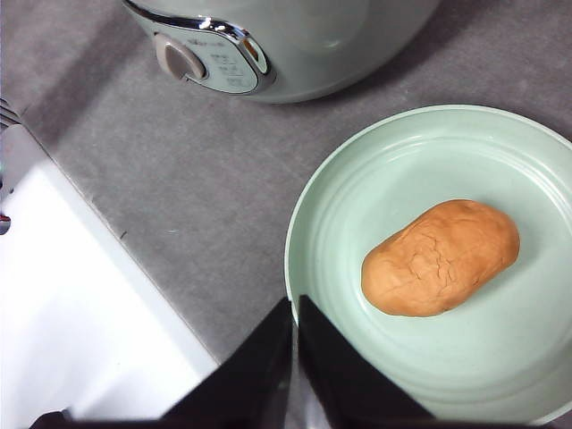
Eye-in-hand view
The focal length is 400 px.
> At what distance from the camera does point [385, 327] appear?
265 millimetres
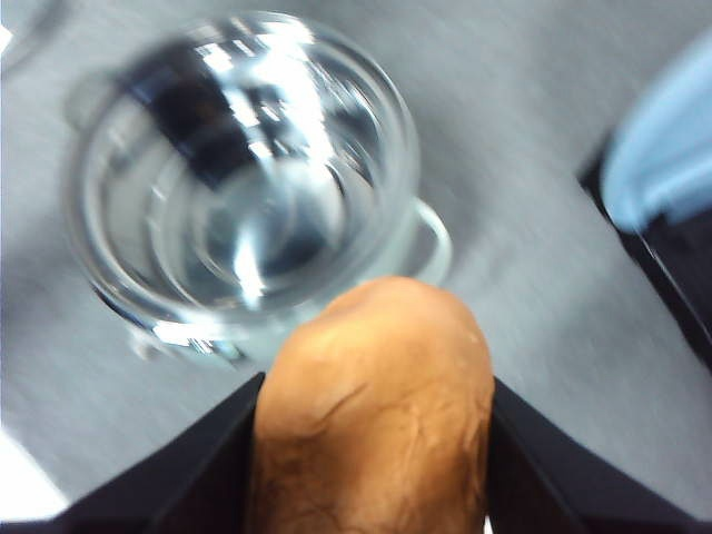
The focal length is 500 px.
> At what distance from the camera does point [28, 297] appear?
463 millimetres
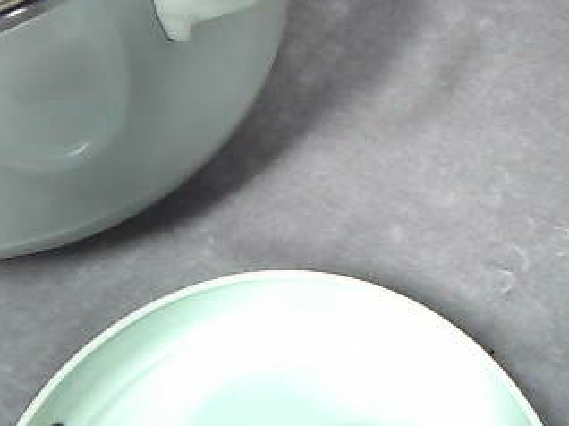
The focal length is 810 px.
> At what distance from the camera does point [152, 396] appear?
304 millimetres
